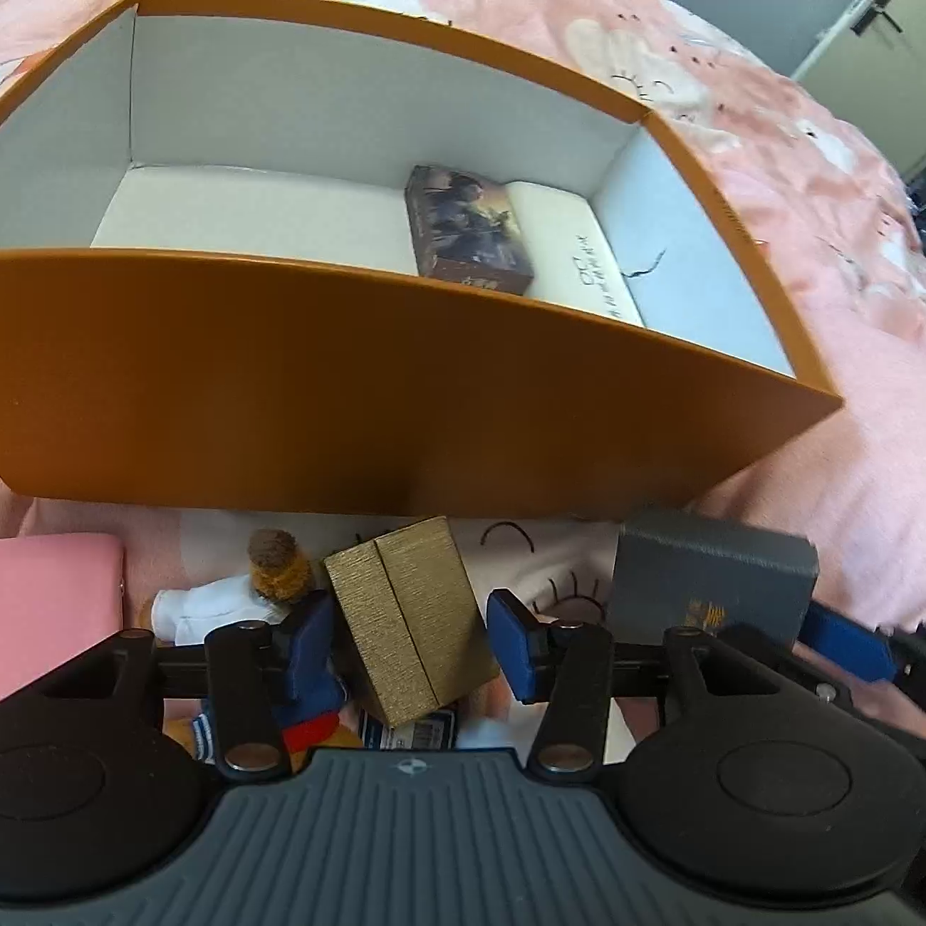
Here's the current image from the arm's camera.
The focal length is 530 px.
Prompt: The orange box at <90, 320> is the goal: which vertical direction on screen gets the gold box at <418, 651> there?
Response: up

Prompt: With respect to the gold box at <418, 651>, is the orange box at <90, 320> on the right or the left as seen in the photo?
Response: left

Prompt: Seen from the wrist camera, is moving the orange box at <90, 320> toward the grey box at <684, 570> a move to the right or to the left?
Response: right

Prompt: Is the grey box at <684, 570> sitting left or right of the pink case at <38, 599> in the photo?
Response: right

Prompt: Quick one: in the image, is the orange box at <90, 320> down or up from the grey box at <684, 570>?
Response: up

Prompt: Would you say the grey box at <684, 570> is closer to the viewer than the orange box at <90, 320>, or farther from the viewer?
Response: farther

